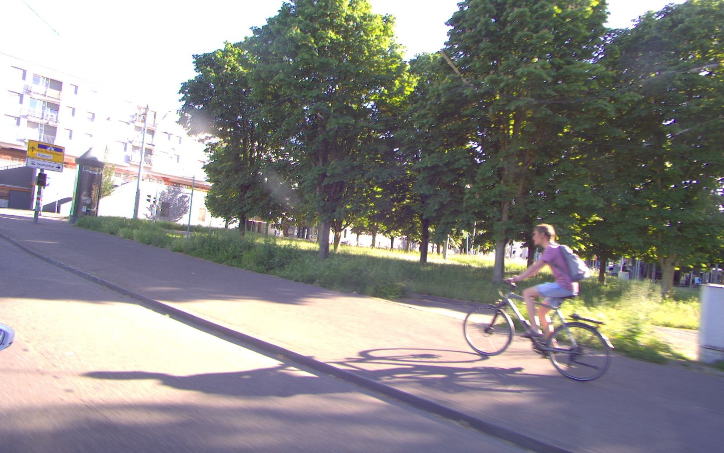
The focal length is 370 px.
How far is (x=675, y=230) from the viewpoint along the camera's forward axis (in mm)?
15837

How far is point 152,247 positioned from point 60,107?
46771 mm

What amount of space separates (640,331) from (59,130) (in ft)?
201

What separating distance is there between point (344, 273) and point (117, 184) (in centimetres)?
5339

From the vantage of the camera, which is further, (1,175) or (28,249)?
(1,175)

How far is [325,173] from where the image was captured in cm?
1777

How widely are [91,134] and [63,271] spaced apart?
5289 centimetres

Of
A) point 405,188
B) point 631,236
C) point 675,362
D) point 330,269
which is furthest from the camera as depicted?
point 405,188

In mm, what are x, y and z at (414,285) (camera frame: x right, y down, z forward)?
(1786, 1641, 12930)

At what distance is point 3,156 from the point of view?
4553 cm

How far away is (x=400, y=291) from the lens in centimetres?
1048

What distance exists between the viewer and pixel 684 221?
15174 mm

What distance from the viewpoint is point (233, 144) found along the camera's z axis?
2191cm

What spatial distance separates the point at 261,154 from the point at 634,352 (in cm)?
2290

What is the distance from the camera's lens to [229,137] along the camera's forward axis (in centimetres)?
2394

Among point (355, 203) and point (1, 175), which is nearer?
point (355, 203)

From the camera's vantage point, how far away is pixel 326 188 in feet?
64.1

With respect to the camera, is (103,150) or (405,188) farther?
(103,150)

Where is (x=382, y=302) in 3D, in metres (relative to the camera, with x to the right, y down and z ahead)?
(0.43, 1.45, 8.45)

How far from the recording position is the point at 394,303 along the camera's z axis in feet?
27.9

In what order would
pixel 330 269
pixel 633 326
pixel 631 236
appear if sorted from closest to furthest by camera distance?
pixel 633 326, pixel 330 269, pixel 631 236

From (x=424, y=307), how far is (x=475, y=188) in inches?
326

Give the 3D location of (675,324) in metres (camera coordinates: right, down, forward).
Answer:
(9.94, 2.69, 11.84)
